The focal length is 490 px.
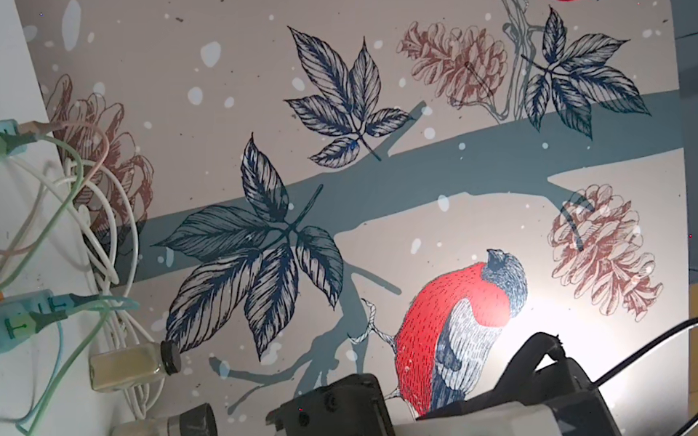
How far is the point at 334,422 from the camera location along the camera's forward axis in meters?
0.204

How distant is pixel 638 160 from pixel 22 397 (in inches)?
35.74

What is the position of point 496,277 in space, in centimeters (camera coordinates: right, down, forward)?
(24.0, 9.5, 82.7)

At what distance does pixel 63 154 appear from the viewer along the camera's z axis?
28.62 inches

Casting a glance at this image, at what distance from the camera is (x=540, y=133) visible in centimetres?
82.5

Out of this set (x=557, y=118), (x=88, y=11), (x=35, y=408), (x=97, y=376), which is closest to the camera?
(x=35, y=408)

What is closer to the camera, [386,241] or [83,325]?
[83,325]

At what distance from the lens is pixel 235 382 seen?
78.1cm

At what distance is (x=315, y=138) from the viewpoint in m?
0.780

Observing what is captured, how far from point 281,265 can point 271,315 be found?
78mm

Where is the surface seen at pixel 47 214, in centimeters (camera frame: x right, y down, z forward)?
(-37.1, -0.4, 57.7)

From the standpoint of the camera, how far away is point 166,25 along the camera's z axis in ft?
2.452

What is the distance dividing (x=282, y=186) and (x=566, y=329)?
52.7cm

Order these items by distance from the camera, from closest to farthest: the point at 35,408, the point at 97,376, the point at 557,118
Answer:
the point at 35,408 < the point at 97,376 < the point at 557,118

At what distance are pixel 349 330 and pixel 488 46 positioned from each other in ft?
1.522

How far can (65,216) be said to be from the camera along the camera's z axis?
2.055ft

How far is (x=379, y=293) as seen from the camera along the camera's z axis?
80.4cm

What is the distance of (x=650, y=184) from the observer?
2.795 ft

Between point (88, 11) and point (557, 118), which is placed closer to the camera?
point (88, 11)

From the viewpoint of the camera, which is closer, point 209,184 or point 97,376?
point 97,376

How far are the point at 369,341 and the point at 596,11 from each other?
1.922 ft

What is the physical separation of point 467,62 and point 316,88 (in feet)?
0.766

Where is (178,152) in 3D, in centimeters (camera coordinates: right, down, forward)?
(-26.5, -9.1, 75.5)
